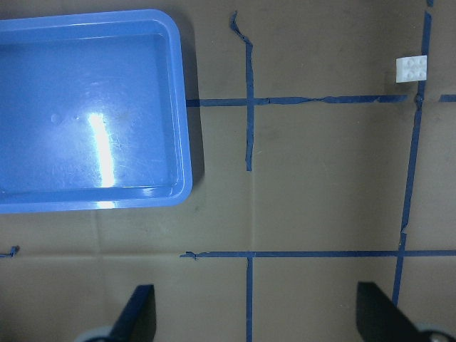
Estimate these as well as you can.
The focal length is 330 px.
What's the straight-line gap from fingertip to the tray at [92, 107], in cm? 41.1 cm
